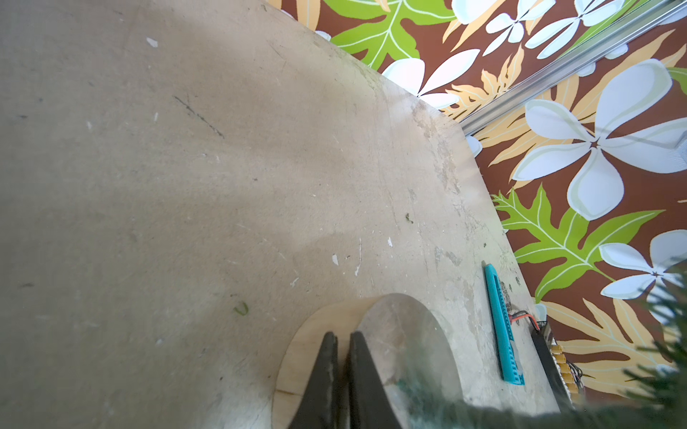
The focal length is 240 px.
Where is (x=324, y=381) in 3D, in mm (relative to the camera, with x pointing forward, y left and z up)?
(69, 5, -46)

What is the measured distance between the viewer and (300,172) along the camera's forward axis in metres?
0.182

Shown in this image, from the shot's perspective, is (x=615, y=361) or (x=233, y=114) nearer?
(x=233, y=114)

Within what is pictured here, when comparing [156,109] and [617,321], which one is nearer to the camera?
[156,109]

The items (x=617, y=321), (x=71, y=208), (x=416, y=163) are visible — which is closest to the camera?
(x=71, y=208)

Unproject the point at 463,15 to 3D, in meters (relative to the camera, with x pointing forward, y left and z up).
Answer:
(0.325, -0.164, 0.248)

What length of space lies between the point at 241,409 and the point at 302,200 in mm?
114

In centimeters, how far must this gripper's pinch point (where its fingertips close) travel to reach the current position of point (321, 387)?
2.9

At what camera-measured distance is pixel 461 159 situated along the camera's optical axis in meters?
0.478

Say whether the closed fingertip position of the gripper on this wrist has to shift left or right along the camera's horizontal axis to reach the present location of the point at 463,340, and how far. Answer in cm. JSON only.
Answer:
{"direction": "right", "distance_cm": 12.9}

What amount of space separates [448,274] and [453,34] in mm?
320

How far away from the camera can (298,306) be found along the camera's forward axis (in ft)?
0.474

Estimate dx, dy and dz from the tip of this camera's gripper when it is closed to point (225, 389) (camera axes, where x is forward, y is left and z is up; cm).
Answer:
(1.3, 5.2, -2.4)

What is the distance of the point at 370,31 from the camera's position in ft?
1.009

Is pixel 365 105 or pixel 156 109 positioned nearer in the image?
pixel 156 109

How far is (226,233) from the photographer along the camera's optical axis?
13.2 cm

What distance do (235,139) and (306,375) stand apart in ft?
0.438

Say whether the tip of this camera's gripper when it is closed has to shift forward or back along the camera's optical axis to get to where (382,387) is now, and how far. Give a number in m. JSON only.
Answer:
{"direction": "back", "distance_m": 0.028}

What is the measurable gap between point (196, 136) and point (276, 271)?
8.7cm

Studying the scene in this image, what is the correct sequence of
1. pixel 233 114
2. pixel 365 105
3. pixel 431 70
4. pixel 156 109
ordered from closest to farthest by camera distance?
1. pixel 156 109
2. pixel 233 114
3. pixel 365 105
4. pixel 431 70

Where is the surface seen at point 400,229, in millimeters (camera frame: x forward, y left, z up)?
(247, -60, -17)

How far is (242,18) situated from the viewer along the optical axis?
0.198 meters

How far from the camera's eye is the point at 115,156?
110 mm

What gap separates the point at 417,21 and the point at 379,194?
234 mm

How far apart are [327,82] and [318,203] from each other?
0.137 metres

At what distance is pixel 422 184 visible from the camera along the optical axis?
0.317m

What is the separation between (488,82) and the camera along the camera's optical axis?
48.7 cm
